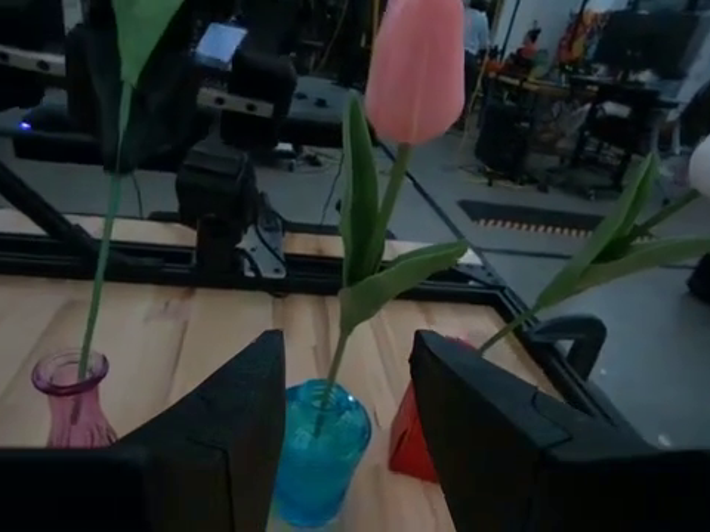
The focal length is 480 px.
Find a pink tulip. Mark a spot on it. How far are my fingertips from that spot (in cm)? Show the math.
Where the fingertips would meet: at (354, 350), depth ≈ 10.9 cm
Pink tulip: at (417, 67), depth ≈ 12.5 cm
Forward = object depth − fingertip depth = 12.5 − 10.9 = 1.6 cm
Right of the fingertips ≈ 1.8 cm
Down from the fingertips ≈ -7.1 cm
Straight-line distance = √(forward² + right² + down²) = √(1.6² + 1.8² + (-7.1)²) = 7.5 cm
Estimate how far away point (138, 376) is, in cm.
43.8
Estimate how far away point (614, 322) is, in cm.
230.7
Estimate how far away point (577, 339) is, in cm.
54.5
